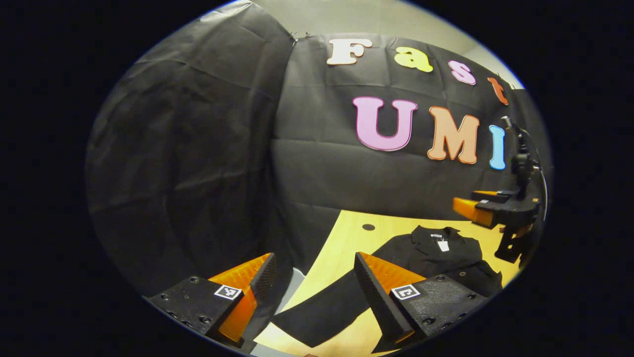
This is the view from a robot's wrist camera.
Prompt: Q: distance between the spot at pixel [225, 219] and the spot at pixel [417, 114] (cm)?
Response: 99.9 cm

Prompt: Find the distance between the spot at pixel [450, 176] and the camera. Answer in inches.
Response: 23.2 in

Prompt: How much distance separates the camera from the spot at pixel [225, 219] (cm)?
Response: 48.7 cm

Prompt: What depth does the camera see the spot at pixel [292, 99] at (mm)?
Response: 804 mm

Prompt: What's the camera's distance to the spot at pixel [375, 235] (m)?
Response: 0.506 m

